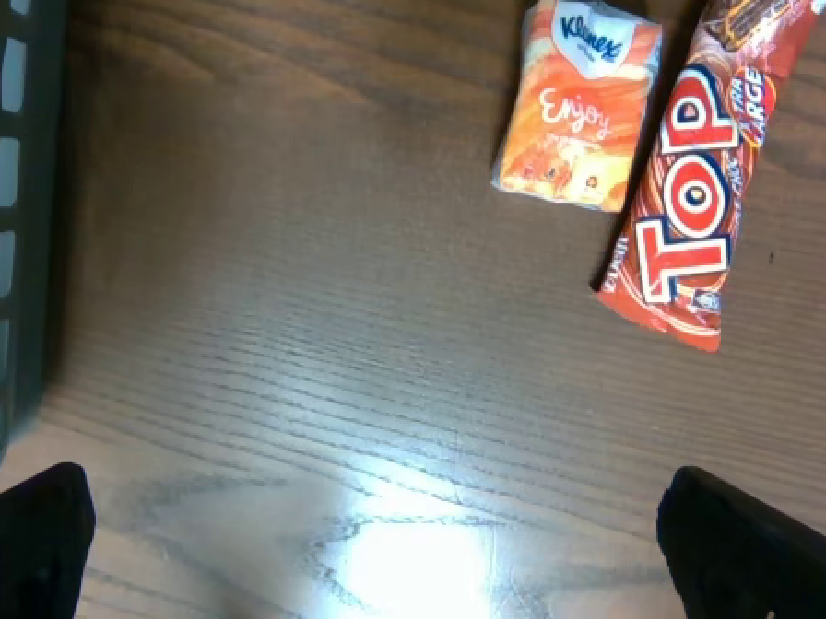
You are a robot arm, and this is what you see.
**Is the small orange tissue pack located at the right of the gripper, in this picture?**
Yes.

**Wrist camera view: which way, up or down, to aim the gripper at the small orange tissue pack?**
Up.

**Quick one: depth of the small orange tissue pack? [inches]**
8.9 inches.

